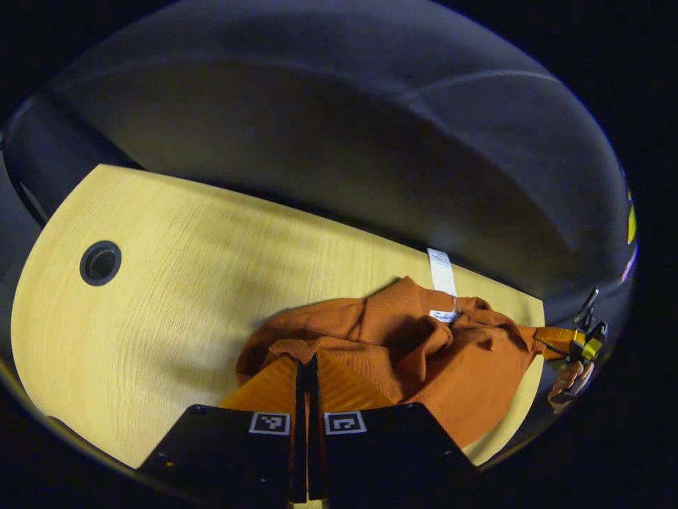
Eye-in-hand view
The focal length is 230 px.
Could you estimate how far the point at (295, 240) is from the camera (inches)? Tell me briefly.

The distance between the lens and the point at (295, 240) is 9.8 in.

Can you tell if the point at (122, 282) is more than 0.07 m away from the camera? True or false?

True.

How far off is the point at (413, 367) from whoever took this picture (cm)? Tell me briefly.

Looking through the camera, the point at (413, 367) is about 17.4 cm away.

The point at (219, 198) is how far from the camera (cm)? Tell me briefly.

In camera coordinates, the point at (219, 198) has a depth of 23.3 cm.

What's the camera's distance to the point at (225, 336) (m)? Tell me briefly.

The estimated depth of the point at (225, 336) from the camera is 0.191 m.

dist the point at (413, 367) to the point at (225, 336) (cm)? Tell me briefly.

Measured in 3D, the distance from the point at (413, 367) to the point at (225, 336) is 18.4 cm.

